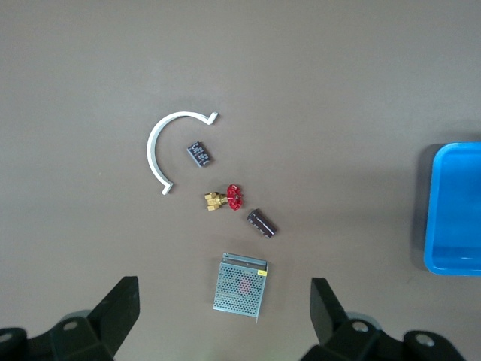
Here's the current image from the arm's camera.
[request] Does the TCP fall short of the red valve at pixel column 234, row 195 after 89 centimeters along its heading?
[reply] no
